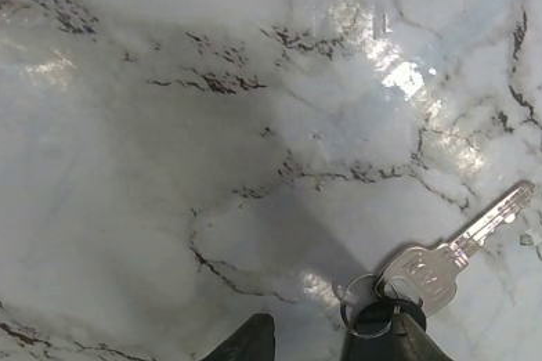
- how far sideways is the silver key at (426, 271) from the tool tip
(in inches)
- Maybe 1.1 inches to the right.
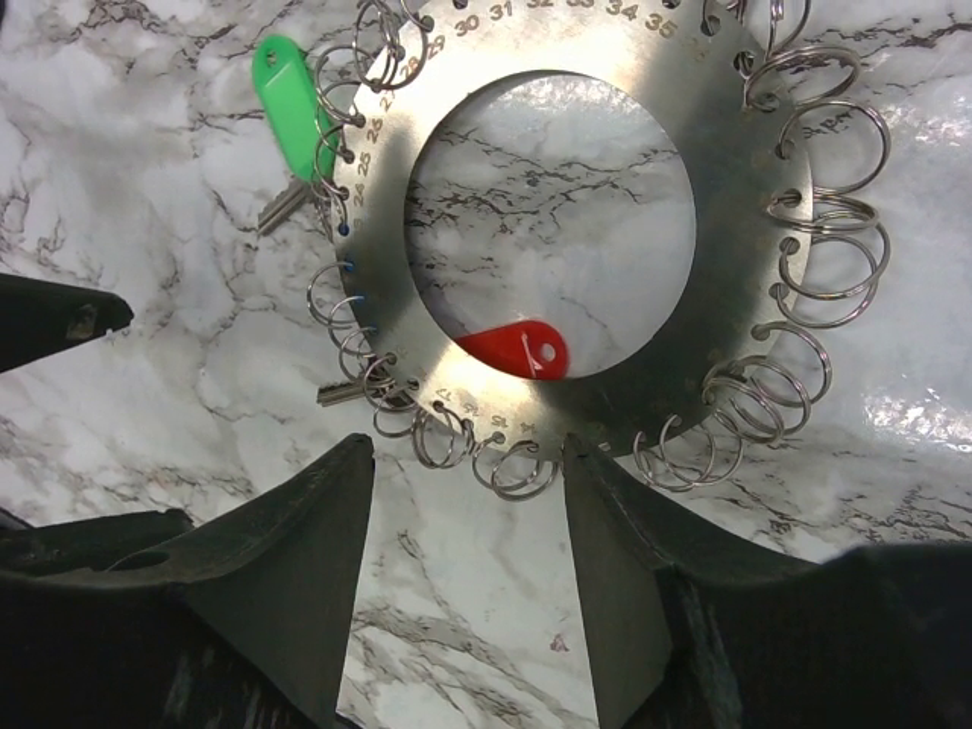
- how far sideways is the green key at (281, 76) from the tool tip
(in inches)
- Maybe 2.5 inches to the left.
